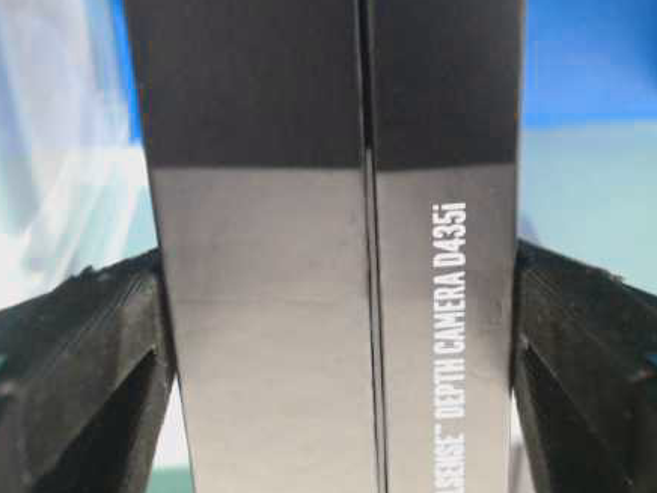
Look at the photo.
Seen from the camera, the surface at <641, 195> lies at a depth of 37.4 cm.
Seen from the camera, the surface at <443, 427> lies at a depth of 15.6 cm.
Seen from the camera, the surface at <3, 183> lies at a depth of 20.2 cm.
Seen from the camera, the surface at <98, 12> lies at a depth of 28.5 cm.
Seen from the camera, the surface at <229, 260> lies at a depth of 14.3 cm.
Seen from the camera, the surface at <605, 50> lies at a depth of 32.9 cm.
The distance from the surface at <98, 12> to the surface at <605, 50> is 16.9 cm.
